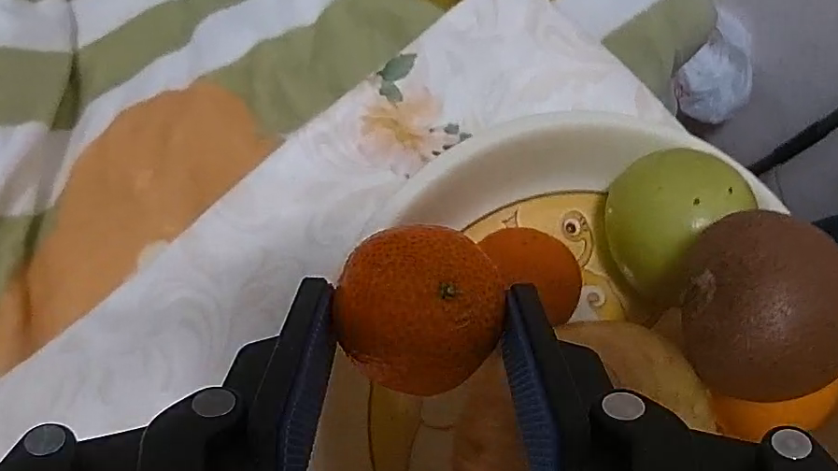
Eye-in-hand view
Sorting the apple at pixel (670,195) and the mandarin at pixel (421,301) by pixel row counted from the top, largest first, which ends up first in the list: the mandarin at pixel (421,301) or the apple?
the mandarin
Measuring horizontal pixel position from the image's left edge, is the apple nearer to that edge than the mandarin at pixel (421,301)?
no
If you traced a finger across the picture starting from its right side, would it hit the apple after the mandarin at pixel (421,301)?
no
If a radar at the camera scanned the scene, which of the mandarin at pixel (421,301) or the apple would give the longer echo delay?
the apple
If the apple and the mandarin at pixel (421,301) swapped places, would the apple end up closer to the camera than it is now?
yes
If y counts upward from the bottom of the image, does max(y of the apple, y of the mandarin at pixel (421,301)) equal the y of the apple?
yes
